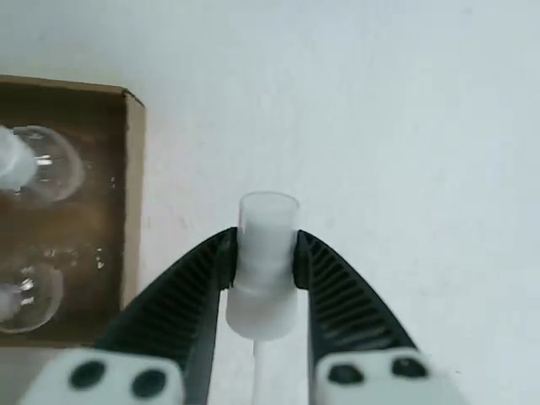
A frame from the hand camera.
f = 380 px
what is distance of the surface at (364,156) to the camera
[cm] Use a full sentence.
In this image, the depth of the surface at (364,156) is roughly 28.6cm.
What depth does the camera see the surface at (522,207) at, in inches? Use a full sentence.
The z-distance from the camera to the surface at (522,207) is 11.8in.
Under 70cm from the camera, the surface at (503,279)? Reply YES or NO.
YES
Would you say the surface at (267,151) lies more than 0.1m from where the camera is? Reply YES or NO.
YES
